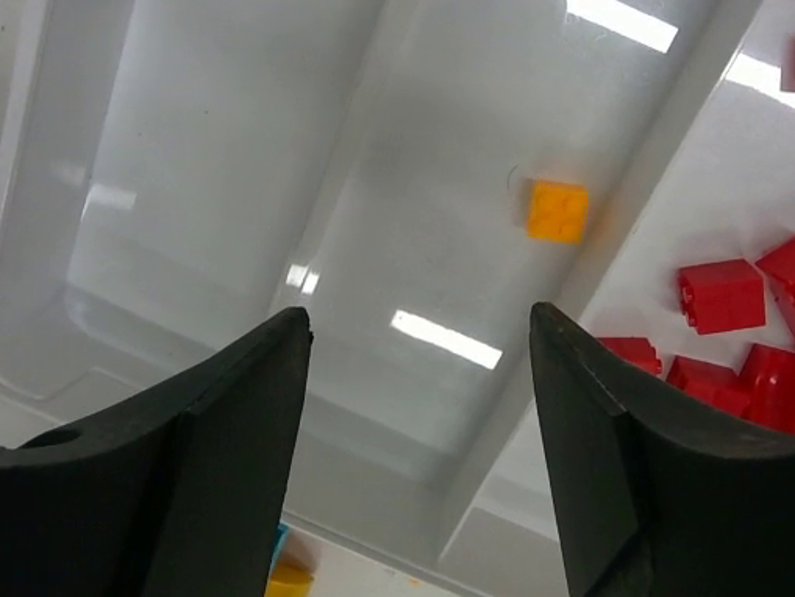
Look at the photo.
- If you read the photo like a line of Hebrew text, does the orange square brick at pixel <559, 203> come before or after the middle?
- before
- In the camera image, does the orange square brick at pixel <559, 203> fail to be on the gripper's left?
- yes
